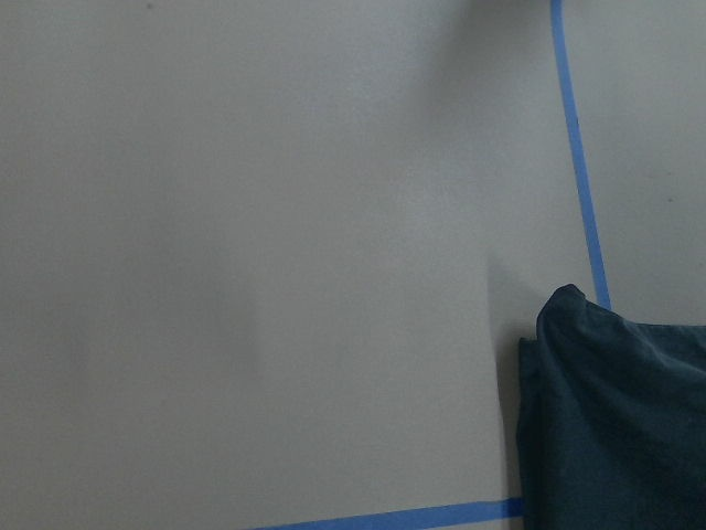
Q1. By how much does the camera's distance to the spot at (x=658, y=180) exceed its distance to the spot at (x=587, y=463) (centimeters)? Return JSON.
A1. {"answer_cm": 7.2}

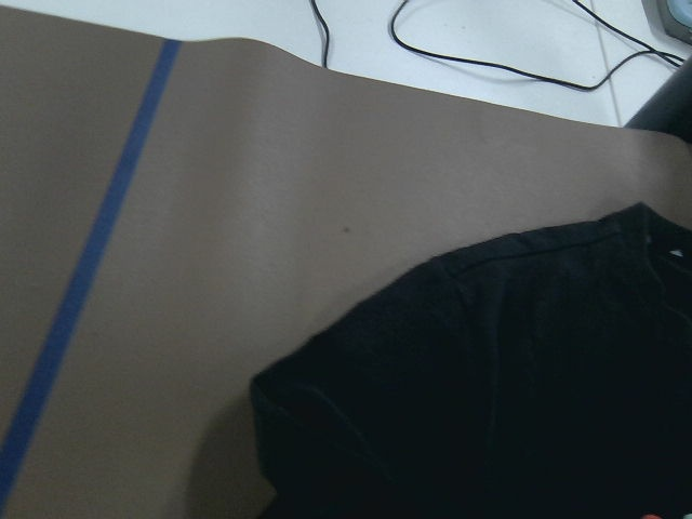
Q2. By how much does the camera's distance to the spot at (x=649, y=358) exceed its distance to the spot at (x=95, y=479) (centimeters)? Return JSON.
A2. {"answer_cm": 7.1}

